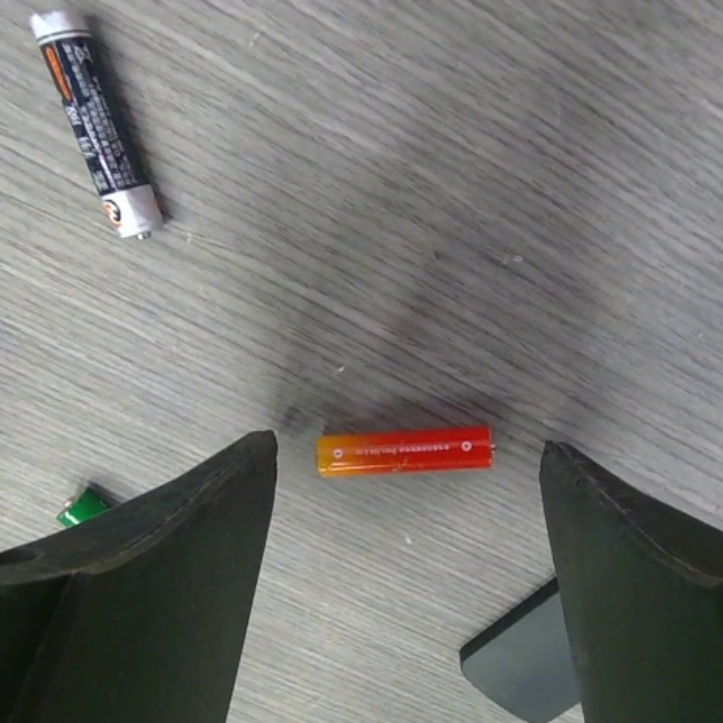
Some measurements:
[request] Depth of the red-orange battery at (452, 448) from the viewer? Measure in inches. Roughly is fine.
[reply] 6 inches
[request] How far into the scene is the grey battery at (63, 32), counting from the camera? Measure in inches. Roughly is fine.
[reply] 4 inches
